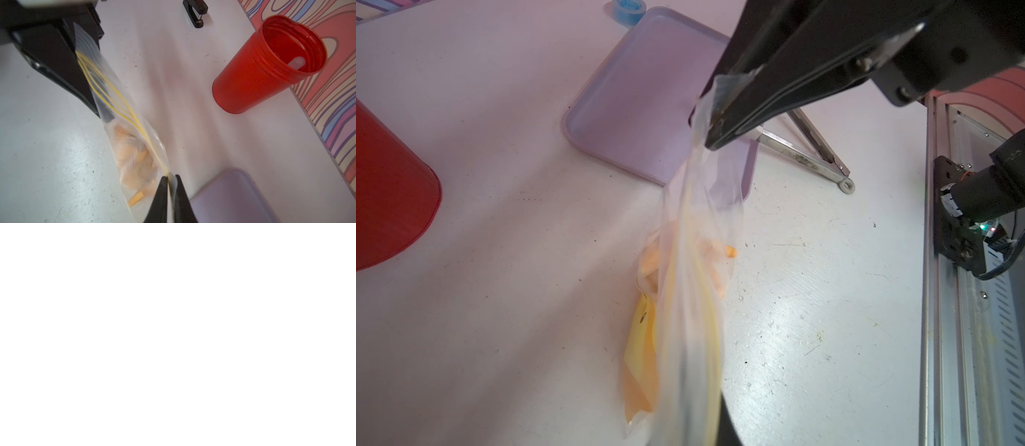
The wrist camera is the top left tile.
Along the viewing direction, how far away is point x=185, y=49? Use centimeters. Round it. Roughly 35 centimeters from the viewpoint.
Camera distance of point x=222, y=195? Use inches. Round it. 10 inches or so.
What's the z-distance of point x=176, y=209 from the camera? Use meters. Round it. 0.07 meters, roughly.
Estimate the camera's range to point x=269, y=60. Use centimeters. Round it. Close to 18 centimeters.
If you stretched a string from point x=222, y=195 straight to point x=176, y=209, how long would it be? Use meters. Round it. ~0.23 meters
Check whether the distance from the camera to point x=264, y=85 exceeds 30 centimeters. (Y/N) N.
